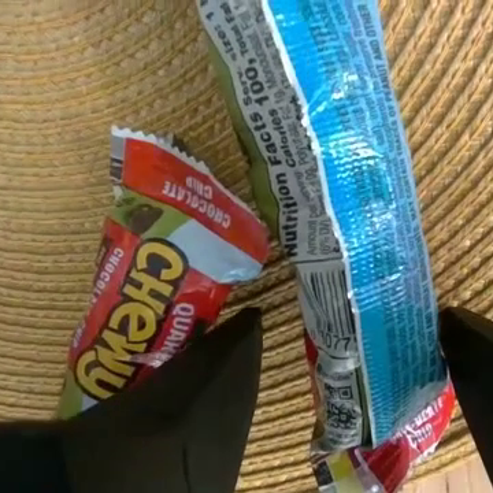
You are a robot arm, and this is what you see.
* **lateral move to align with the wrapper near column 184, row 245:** Left: 36mm
